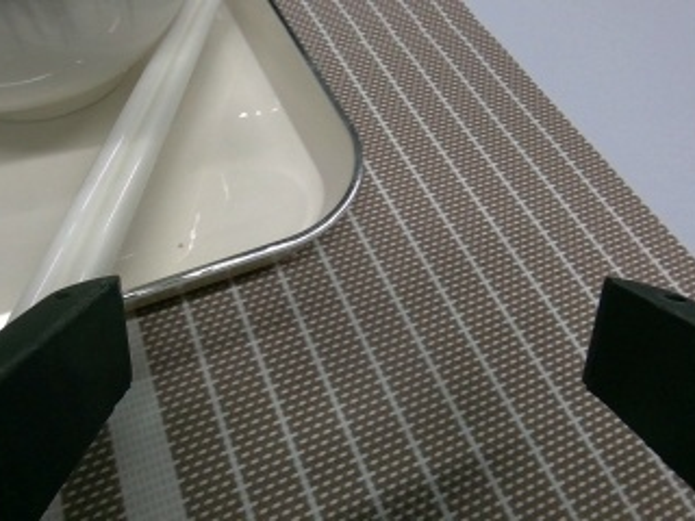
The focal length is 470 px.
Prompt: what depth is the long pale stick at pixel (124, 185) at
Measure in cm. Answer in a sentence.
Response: I'd estimate 12 centimetres.

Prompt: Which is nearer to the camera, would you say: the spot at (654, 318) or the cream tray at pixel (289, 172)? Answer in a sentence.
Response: It's the spot at (654, 318).

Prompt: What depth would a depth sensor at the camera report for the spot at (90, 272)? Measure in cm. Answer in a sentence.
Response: The depth is 9 centimetres.

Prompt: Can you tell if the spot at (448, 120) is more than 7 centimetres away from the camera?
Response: yes

